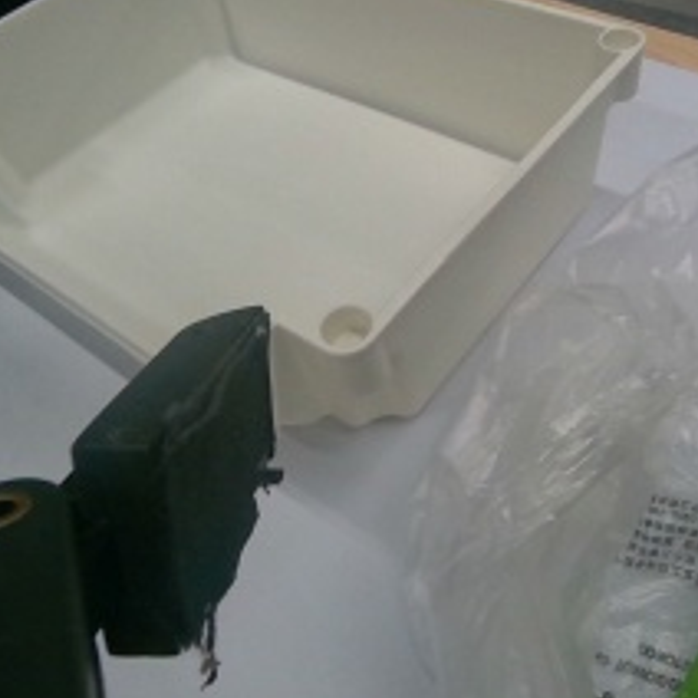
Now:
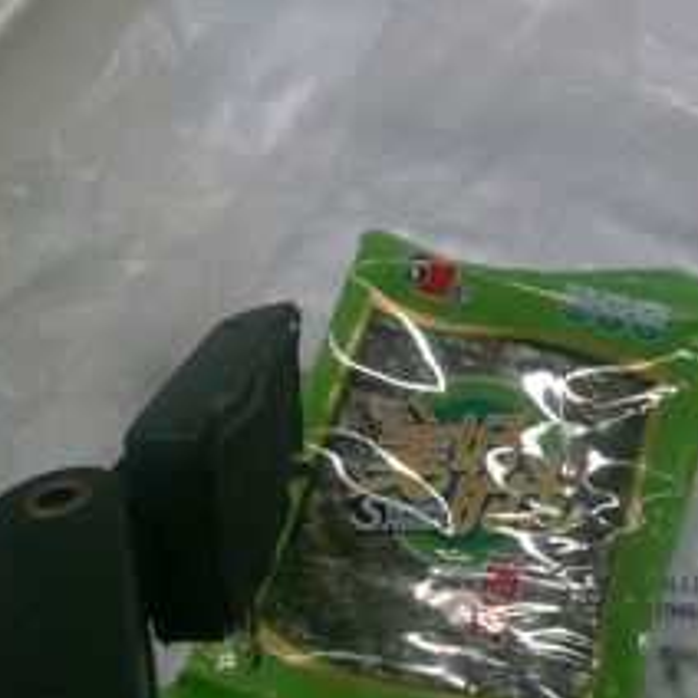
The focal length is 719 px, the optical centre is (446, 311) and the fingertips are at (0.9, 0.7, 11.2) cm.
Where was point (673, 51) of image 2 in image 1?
out of view
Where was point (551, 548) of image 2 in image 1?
out of view
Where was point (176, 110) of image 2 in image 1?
[662, 255]
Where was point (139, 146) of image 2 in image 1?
[623, 275]
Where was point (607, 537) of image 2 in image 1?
out of view
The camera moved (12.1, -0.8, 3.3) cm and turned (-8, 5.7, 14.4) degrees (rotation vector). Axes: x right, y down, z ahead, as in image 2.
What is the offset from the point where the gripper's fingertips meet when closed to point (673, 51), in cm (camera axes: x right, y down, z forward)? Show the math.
Same point in image 1: out of view, so can't triangulate
Depth by eye ≈ 19.5 cm
Right of the camera = (x − centre x) × depth / focal length = (673 − 446) × 19.5 / 719 = 6.2 cm
Down from the camera = (y − centre y) × depth / focal length = (51 − 311) × 19.5 / 719 = -7.1 cm
Offset = (right, down, depth) − fingertips = (6.2, -7.1, 19.5) − (0.9, 0.7, 11.2) = (5.3, -7.8, 8.3) cm
Between the fingers? no
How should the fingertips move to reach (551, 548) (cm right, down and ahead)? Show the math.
Same point in image 1: out of view, so can't triangulate
Depth by eye ≈ 17.2 cm
Right of the camera = (x − centre x) × depth / focal length = (551 − 446) × 17.2 / 719 = 2.5 cm
Down from the camera = (y − centre y) × depth / focal length = (548 − 311) × 17.2 / 719 = 5.7 cm
Offset = (right, down, depth) − fingertips = (2.5, 5.7, 17.2) − (0.9, 0.7, 11.2) = (1.6, 5.0, 6.0) cm
Between the fingers? no
